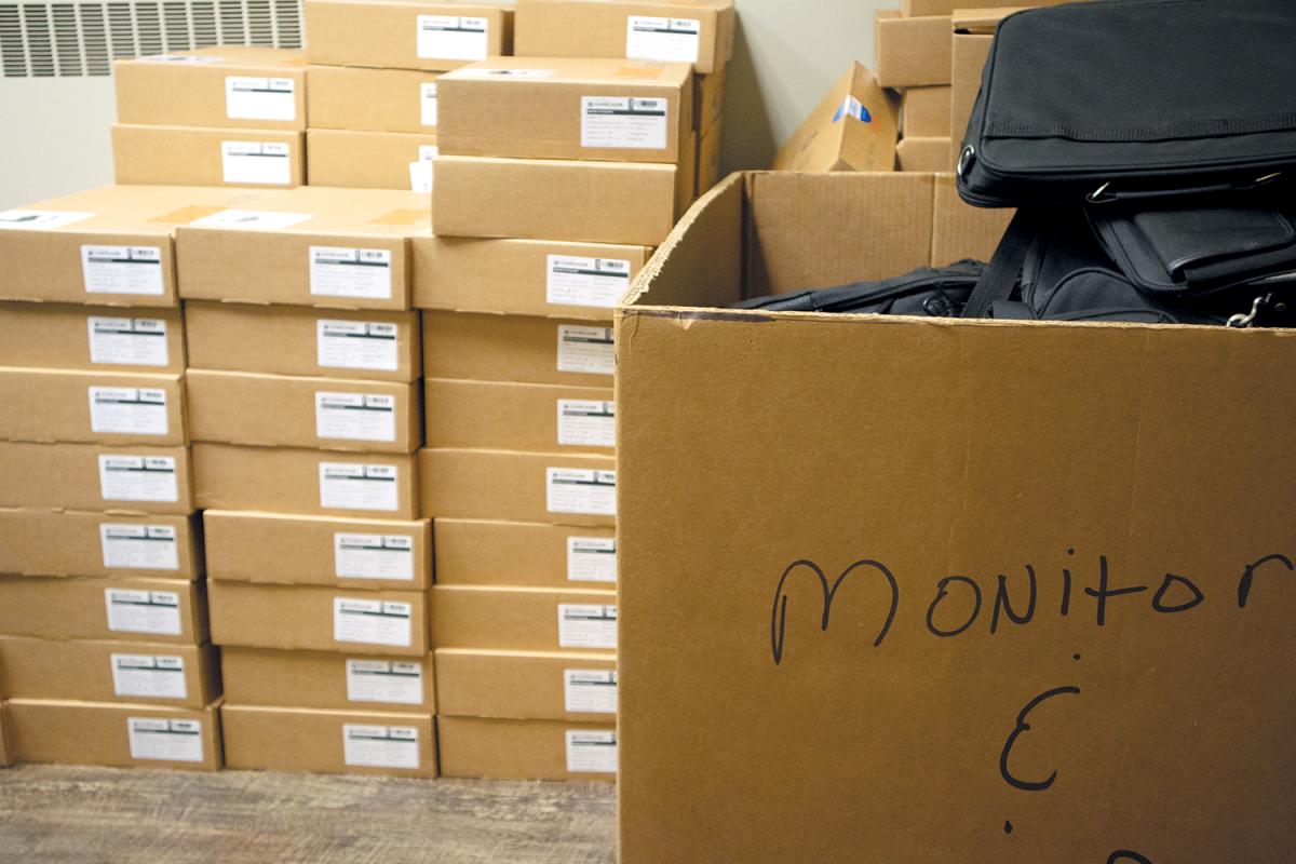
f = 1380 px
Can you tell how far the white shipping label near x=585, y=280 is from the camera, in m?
2.406 metres
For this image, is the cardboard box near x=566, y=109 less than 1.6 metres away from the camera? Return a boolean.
False
